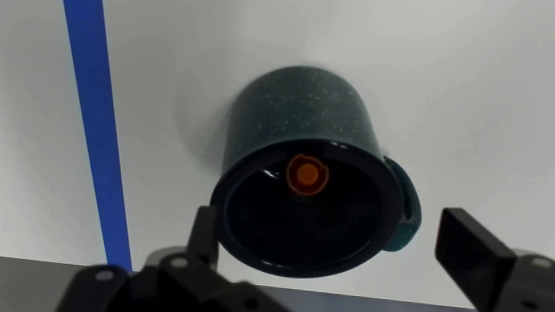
Prompt: closer to camera: point <488, 249> or point <546, 75>?
Response: point <488, 249>

Prompt: Depth-wise, how much farther is point <336, 302> than point <77, 185>, in millimeters? Roughly is fine. Just the number.
Response: 97

Prompt: Point <244, 214> is how far from the camera, in millimeters? Roughly is fine. Just the number.
Response: 247

Prompt: Range to point <99, 271>, in millimeters? Roughly is fine. Just the number.
Response: 104

Prompt: Depth estimate for point <34, 121>, please. Measure in millimeters. Roughly is fine. Just the number.
Response: 291

